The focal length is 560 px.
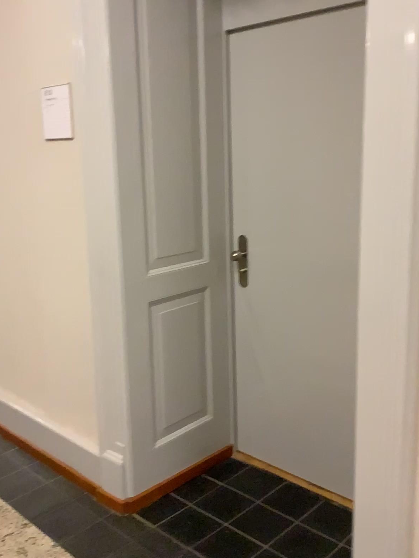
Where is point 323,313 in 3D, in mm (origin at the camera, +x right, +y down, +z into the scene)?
(473, 141, 2348)

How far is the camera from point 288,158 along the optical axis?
7.65ft

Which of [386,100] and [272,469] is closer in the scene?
[386,100]

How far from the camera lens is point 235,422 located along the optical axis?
2816 millimetres

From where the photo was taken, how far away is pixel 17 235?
8.97 feet

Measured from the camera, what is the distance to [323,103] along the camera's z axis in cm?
217

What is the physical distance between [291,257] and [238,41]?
37.6 inches

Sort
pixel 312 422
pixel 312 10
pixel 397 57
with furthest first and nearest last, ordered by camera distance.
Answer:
pixel 312 422, pixel 312 10, pixel 397 57

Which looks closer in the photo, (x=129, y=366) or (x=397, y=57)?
(x=397, y=57)

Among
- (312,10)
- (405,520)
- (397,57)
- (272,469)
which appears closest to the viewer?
(397,57)

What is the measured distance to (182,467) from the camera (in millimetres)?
2620

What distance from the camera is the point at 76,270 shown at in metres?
2.41

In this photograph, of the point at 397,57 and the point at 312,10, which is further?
the point at 312,10

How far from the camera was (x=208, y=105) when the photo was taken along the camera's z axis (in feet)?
7.96

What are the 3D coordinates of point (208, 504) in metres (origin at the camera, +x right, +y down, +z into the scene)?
(0.00, 0.94, 2.41)

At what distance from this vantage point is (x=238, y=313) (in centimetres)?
269

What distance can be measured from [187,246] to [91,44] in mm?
900

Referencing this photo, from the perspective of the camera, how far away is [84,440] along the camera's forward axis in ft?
8.52

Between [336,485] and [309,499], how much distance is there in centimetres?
13

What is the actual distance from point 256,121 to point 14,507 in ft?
6.31

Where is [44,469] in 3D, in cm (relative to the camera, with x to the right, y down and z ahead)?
(-78, 89, 271)

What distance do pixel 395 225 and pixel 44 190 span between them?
1.67 metres

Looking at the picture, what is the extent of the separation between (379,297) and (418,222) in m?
0.20
